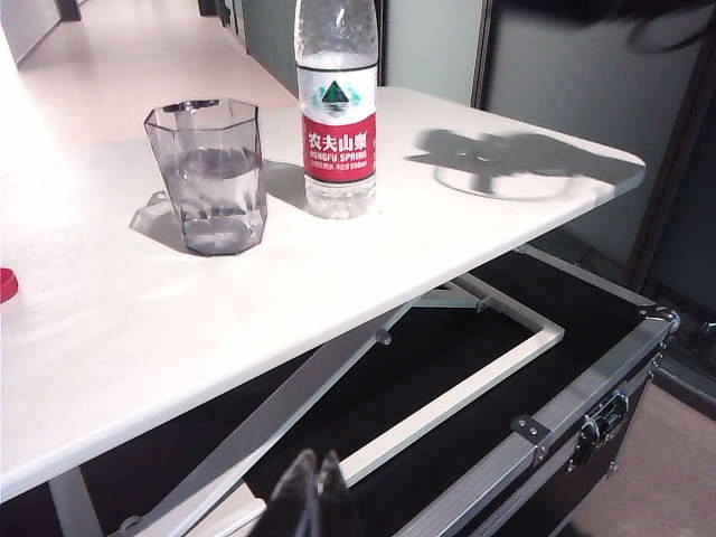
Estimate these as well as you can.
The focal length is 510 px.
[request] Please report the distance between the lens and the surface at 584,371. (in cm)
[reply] About 64.2 centimeters.
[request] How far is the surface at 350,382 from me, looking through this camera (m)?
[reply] About 0.603 meters.
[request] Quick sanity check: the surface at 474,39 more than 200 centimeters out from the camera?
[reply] No.
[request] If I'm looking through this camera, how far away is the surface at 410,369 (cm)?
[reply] About 62.6 centimeters.
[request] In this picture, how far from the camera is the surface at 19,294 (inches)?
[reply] About 14.0 inches.
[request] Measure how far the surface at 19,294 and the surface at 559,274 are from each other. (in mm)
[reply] About 724 millimeters.
